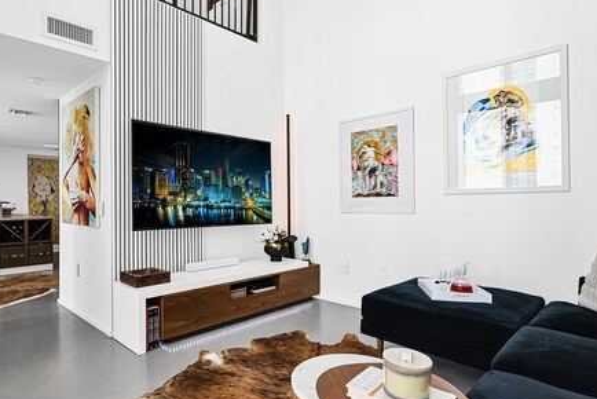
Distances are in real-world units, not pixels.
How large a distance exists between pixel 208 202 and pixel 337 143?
1537 mm

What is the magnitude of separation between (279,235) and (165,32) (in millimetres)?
2329

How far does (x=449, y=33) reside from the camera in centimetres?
338

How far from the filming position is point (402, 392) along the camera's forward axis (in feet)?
3.70

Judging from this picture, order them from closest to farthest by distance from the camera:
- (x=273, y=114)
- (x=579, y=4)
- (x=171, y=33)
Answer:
(x=579, y=4) → (x=171, y=33) → (x=273, y=114)

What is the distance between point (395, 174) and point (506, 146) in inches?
36.8

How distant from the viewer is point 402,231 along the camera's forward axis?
3.62m

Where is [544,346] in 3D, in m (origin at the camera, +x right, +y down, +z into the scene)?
(1.10, 0.67, 1.79)

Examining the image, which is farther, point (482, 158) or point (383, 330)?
point (482, 158)

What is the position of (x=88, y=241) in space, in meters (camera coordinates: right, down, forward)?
(-1.97, 0.39, 3.29)

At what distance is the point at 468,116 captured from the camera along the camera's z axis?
3250mm

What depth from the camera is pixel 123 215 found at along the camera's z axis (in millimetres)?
3008

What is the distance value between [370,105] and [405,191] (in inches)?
37.4

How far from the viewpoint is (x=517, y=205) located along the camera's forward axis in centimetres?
303

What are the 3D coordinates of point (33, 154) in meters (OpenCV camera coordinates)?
(-5.81, -0.98, 7.61)

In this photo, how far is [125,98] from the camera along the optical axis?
303 cm

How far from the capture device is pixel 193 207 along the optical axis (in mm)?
3431

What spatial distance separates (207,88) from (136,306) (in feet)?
7.24

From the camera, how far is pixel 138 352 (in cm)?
260

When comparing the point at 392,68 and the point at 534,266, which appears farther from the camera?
the point at 392,68

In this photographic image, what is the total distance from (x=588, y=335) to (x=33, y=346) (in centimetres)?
362

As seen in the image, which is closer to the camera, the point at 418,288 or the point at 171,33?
the point at 418,288

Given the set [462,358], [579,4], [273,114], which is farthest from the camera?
[273,114]
